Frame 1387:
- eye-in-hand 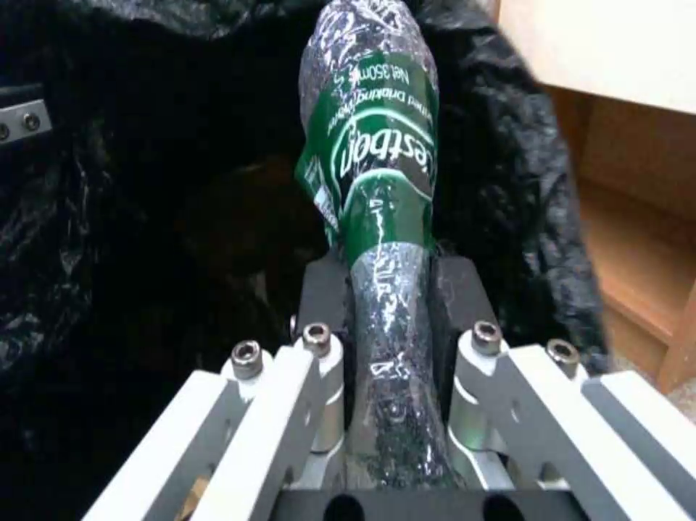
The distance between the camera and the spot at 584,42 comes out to nineteen inches.
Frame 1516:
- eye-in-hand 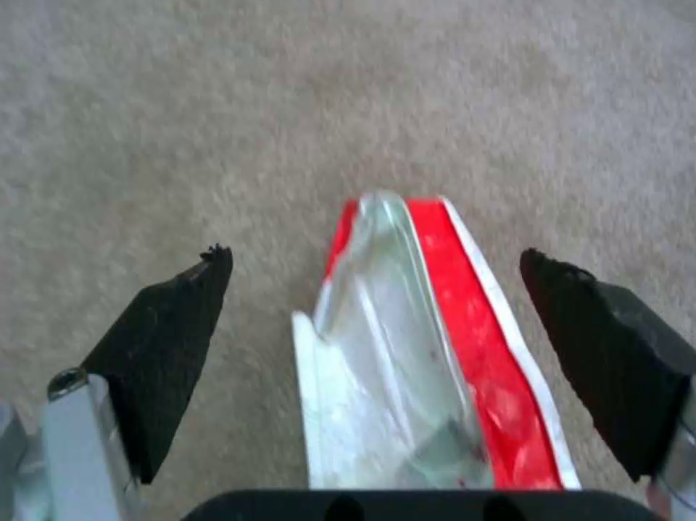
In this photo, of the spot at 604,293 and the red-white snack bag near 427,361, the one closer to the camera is the spot at 604,293.
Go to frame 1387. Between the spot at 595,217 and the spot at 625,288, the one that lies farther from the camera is the spot at 595,217.
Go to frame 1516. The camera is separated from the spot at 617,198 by nine inches.
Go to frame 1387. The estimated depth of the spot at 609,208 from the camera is twenty-eight inches.
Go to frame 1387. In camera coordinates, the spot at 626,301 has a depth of twenty-one inches.
